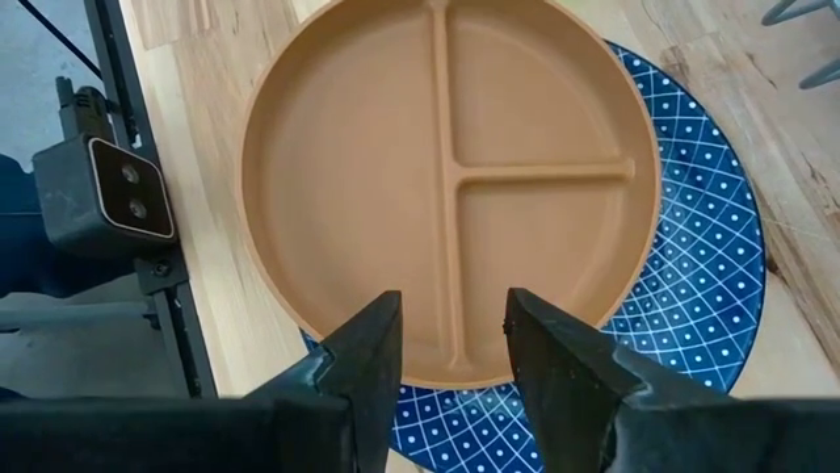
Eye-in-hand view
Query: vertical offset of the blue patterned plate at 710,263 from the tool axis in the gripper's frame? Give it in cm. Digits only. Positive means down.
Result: 2.6
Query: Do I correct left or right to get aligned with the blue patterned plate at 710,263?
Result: right
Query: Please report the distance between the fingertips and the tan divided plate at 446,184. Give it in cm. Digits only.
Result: 8.9
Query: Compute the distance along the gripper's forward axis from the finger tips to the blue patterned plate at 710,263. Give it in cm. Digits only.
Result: 8.3
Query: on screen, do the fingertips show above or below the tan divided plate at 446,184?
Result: below
